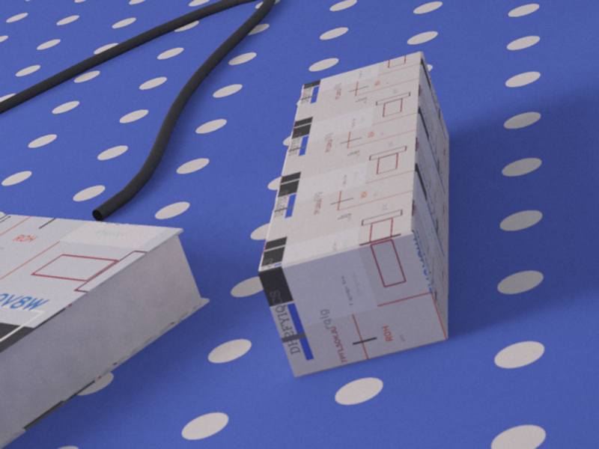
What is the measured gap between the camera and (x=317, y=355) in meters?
0.562

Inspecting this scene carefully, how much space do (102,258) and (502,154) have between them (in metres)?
0.162

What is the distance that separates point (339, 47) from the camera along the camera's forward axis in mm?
893

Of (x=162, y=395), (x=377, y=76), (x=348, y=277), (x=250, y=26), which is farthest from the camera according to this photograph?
(x=250, y=26)

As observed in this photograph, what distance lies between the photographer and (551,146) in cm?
67.9

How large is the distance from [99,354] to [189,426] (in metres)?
0.069

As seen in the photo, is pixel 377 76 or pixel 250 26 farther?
pixel 250 26

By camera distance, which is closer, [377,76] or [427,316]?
[427,316]

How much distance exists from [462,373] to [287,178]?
0.119 meters

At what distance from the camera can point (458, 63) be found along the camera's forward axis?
80.8 centimetres

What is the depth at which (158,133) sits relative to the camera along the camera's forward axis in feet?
2.744

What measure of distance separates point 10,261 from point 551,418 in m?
0.247

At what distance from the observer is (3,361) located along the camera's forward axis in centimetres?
58.8

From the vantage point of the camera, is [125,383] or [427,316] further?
[125,383]

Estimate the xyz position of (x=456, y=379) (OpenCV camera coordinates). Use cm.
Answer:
(4.6, 4.6, 53.2)

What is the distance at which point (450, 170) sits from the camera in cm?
68.9

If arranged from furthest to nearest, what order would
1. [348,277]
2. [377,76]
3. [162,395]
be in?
[377,76] > [162,395] > [348,277]

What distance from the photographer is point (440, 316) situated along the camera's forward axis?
55.3 centimetres

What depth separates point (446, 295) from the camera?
58.1 centimetres

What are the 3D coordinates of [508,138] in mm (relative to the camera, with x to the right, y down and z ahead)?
(82, -33, 701)

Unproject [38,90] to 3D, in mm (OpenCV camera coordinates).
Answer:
(-144, -74, 992)

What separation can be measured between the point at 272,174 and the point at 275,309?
0.199m

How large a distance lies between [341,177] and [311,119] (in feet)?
0.239
